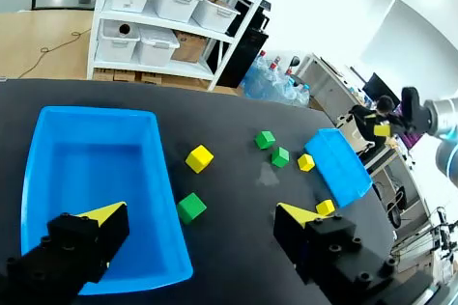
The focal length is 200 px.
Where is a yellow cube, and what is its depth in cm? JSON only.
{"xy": [201, 156], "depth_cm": 33.1}
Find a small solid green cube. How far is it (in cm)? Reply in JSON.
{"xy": [280, 156], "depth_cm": 42.1}
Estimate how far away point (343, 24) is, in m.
2.168
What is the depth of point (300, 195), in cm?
40.4
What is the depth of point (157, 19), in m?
1.238
